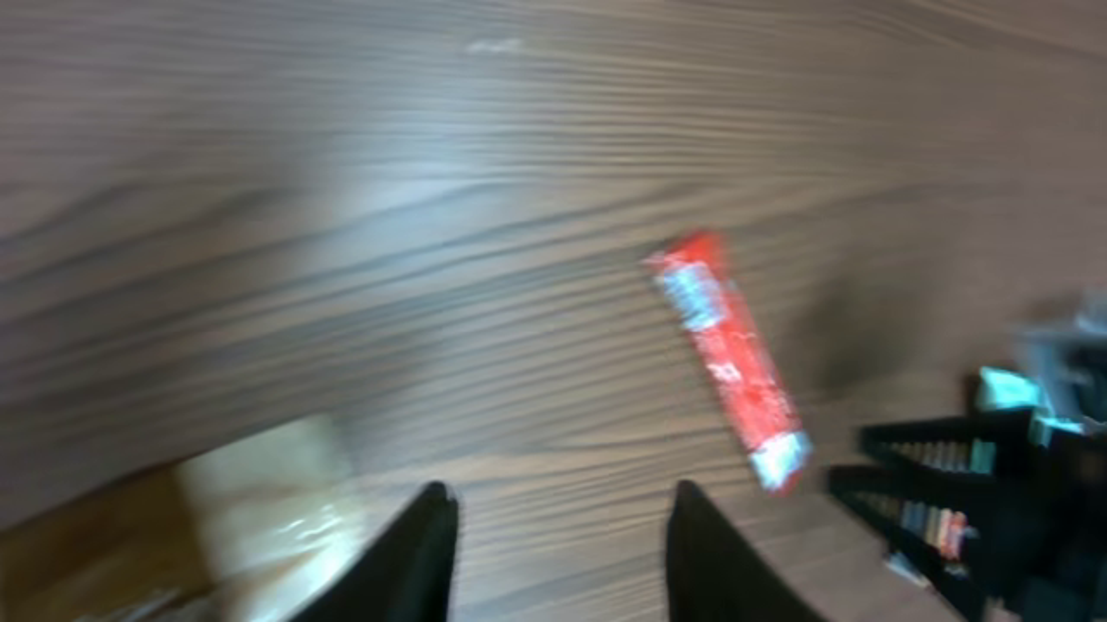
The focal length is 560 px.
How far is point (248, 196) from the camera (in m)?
0.203
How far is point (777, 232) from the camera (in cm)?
30.2
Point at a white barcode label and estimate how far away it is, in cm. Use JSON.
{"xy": [689, 285], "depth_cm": 28.4}
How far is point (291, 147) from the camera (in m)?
0.206
